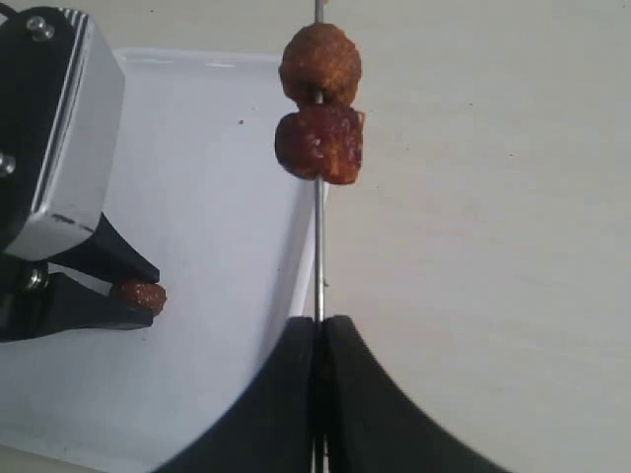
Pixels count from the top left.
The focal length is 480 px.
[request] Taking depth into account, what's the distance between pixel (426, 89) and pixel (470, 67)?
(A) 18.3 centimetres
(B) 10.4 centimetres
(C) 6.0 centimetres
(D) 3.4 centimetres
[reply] D
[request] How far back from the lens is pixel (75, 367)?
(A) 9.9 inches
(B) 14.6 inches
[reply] A
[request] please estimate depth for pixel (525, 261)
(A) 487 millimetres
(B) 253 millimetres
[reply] B
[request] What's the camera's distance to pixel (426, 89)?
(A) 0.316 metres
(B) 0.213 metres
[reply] A
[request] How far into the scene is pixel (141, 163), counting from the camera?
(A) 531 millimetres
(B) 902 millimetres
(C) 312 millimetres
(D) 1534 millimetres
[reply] C
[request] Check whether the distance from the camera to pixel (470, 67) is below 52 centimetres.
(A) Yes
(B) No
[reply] A
